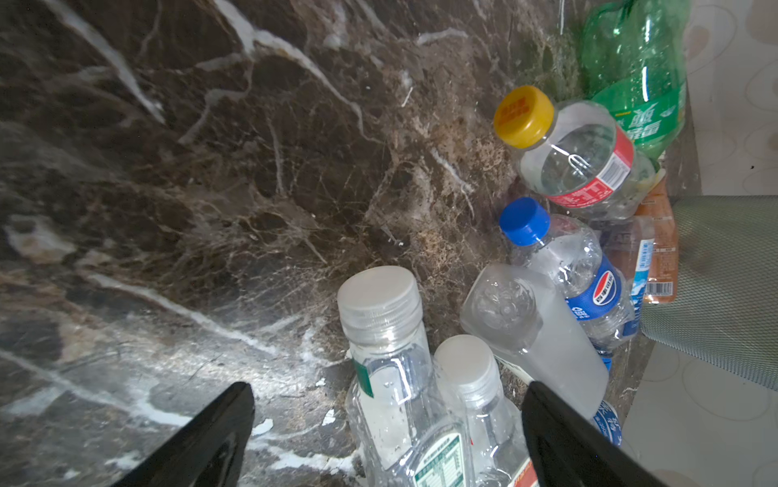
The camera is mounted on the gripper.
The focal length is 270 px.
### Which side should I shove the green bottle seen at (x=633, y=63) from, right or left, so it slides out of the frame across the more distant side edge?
right

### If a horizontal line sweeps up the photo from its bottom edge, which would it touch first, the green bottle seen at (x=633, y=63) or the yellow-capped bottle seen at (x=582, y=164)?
the yellow-capped bottle

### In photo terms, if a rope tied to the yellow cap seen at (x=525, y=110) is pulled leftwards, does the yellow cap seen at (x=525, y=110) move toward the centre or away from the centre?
toward the centre

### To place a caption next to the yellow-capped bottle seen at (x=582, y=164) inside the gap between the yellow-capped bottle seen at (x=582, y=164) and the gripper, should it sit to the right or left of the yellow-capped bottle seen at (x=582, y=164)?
left

